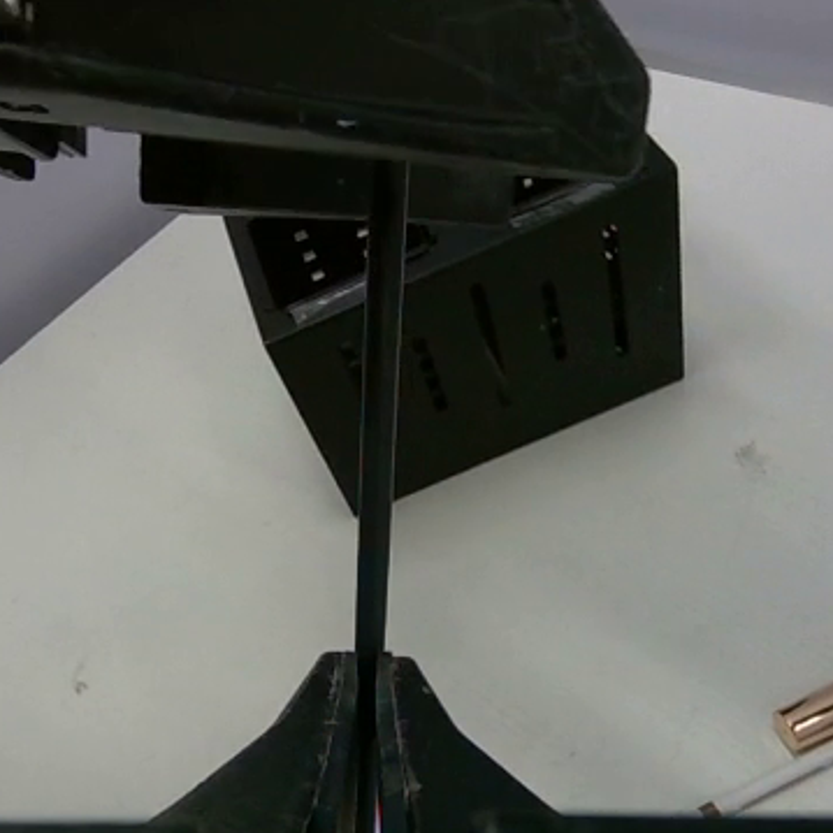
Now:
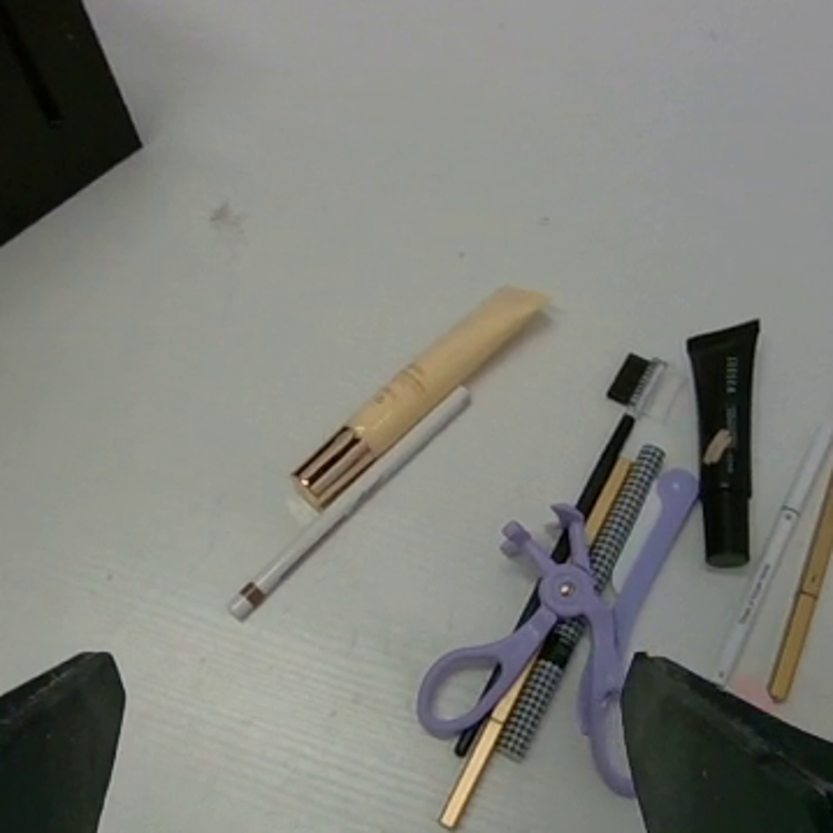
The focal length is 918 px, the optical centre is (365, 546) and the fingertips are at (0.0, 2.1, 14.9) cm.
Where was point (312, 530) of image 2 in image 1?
[784, 771]
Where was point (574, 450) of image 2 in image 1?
out of view
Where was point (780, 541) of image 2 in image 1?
out of view
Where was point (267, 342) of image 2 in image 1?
[771, 579]
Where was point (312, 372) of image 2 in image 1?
[812, 618]
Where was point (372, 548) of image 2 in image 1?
out of view
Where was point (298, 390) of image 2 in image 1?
[794, 632]
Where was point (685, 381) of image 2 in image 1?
out of view
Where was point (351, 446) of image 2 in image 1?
out of view
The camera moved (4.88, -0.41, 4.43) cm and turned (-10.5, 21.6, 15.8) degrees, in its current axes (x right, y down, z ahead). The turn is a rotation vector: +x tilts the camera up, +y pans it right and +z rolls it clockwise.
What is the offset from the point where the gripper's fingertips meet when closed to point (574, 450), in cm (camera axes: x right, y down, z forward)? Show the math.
Match in image 1: out of view, so can't triangulate
Depth ≈ 35.5 cm
Right of the camera = (x - centre x) · depth / focal length = (574 - 365) · 35.5 / 918 = 8.1 cm
Down from the camera = (y - centre y) · depth / focal length = (450 - 546) · 35.5 / 918 = -3.7 cm
From the fingertips = (right, down, depth) - fingertips = (8.1, -3.7, 35.5) - (0.0, 2.1, 14.9) = (8.1, -5.8, 20.6) cm
Between the fingers? no
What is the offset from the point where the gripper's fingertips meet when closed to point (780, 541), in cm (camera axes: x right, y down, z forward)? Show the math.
Match in image 1: out of view, so can't triangulate
Depth ≈ 33.1 cm
Right of the camera = (x - centre x) · depth / focal length = (780 - 365) · 33.1 / 918 = 15.0 cm
Down from the camera = (y - centre y) · depth / focal length = (541 - 546) · 33.1 / 918 = -0.2 cm
From the fingertips = (right, down, depth) - fingertips = (15.0, -0.2, 33.1) - (0.0, 2.1, 14.9) = (15.0, -2.3, 18.2) cm
Between the fingers? no
